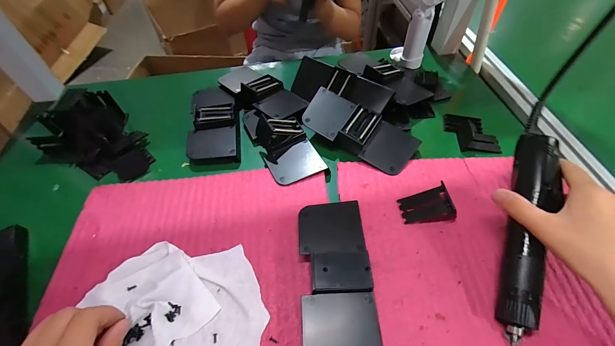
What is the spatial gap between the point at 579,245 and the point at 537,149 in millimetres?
111

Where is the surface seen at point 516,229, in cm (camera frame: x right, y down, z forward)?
(20.9, 5.7, 28.9)

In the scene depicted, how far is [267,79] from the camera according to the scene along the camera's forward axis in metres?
0.484

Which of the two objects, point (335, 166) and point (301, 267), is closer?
point (301, 267)

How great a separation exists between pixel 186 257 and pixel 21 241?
0.207 metres

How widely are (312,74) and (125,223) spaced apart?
0.341 metres

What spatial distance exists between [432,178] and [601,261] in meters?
0.177

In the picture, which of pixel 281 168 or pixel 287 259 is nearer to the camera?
pixel 287 259

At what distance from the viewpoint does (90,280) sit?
0.304 m

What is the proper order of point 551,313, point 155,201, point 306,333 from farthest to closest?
point 155,201
point 551,313
point 306,333

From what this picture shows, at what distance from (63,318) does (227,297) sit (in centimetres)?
12.9

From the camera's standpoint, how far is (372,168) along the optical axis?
1.291 ft

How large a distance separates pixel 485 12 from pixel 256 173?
0.476 metres

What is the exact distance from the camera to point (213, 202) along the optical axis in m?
0.367

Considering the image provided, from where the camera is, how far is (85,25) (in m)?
1.707

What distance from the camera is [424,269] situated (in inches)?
12.15

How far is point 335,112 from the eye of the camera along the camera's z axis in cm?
41.6

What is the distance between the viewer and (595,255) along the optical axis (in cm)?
23.1

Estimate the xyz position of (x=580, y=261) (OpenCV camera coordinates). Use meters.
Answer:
(0.225, 0.073, 0.237)

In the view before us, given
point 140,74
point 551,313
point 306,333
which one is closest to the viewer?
point 306,333

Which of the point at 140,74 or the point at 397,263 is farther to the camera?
the point at 140,74

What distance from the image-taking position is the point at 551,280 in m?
0.298

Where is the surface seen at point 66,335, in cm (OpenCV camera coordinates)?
(-17.4, 11.7, 20.8)
